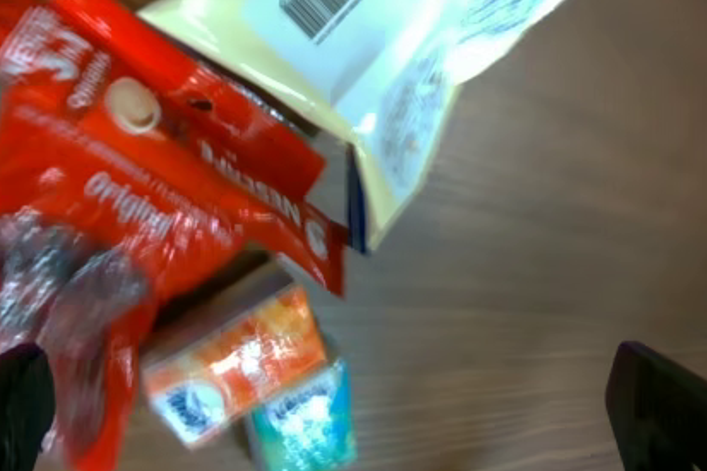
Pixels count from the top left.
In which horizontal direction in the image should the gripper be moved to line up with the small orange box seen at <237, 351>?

Left

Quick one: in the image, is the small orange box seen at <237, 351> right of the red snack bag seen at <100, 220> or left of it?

Right

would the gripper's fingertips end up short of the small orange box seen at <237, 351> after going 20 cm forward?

No

